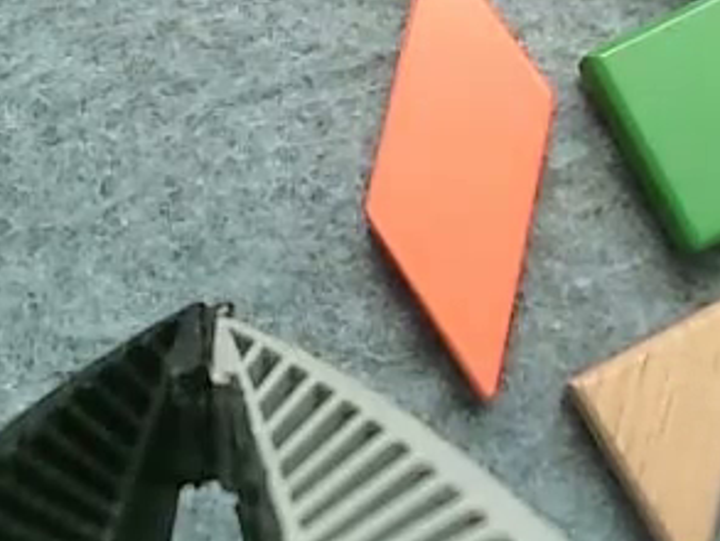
proximity winner pixel 40,505 vs the orange parallelogram at pixel 463,163 ... Pixel 40,505.
camera depth of the tan triangle at pixel 679,424 ... 6.7 in.
pixel 659,446 depth from viewpoint ... 6.7 in.
direct distance pixel 173,146–the tan triangle at pixel 679,424 ... 3.6 in.
relative depth pixel 187,55 wrt pixel 106,522 ... 3.5 in.
viewer distance to pixel 47,259 ... 7.2 in.
